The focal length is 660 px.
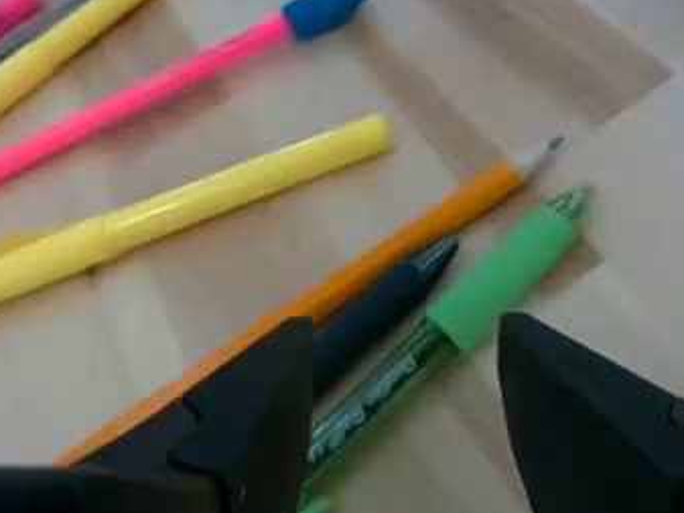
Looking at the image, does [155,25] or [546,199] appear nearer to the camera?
[546,199]

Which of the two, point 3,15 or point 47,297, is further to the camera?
point 3,15

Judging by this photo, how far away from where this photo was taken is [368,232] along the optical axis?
15.5 centimetres

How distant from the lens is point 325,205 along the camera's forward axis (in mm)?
161

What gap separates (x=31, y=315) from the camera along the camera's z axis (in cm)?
17.1

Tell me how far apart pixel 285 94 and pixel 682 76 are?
10.0 cm

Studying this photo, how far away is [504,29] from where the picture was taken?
0.559ft

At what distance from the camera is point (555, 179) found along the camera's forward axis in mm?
147

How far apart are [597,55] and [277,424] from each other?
12.8 cm

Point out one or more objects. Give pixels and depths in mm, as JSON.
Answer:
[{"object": "green pen", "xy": [477, 292], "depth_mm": 132}, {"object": "dark pen", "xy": [376, 313], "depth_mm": 139}]

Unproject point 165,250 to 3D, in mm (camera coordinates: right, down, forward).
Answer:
(-45, -2, 168)

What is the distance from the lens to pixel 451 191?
0.15m

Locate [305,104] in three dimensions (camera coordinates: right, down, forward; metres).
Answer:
(-0.010, -0.041, 0.177)

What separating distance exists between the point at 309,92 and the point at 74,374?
0.309ft

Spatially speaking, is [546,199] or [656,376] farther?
[546,199]

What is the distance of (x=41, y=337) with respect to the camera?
16.7cm

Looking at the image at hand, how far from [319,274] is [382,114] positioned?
4.6cm

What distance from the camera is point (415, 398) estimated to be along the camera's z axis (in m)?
0.13
